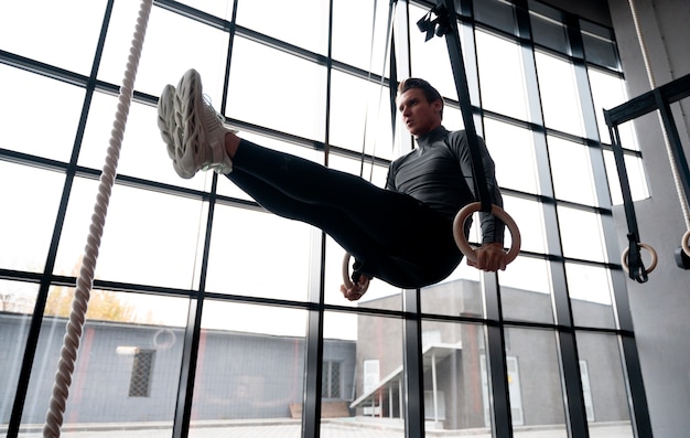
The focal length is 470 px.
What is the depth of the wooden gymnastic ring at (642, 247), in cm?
280.2
